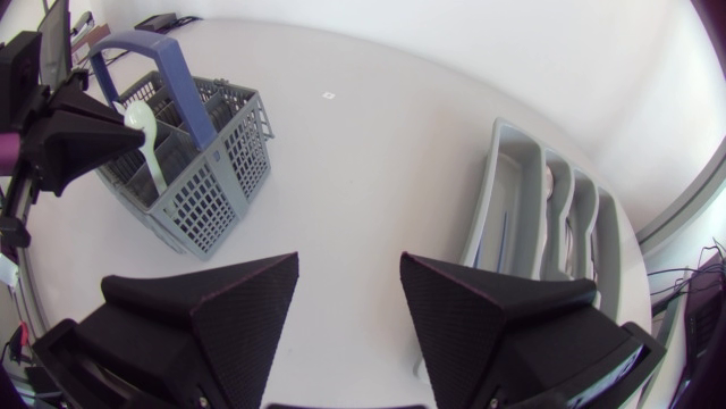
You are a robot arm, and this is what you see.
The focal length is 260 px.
The distance between the lens and the grey plastic basket at pixel (216, 182) is 7.9 inches.
Measured from the camera, the closer of point (370, 86) and point (253, 245) is point (253, 245).
The direct distance between point (370, 86) and the grey plastic basket at pixel (216, 182) works out to 13.2 inches.
The camera depth at point (397, 350) is 8.3 inches.
Of point (356, 398) and point (224, 284), the camera is closer to point (224, 284).
Point (253, 245) and point (224, 284) are 8.6 inches apart.
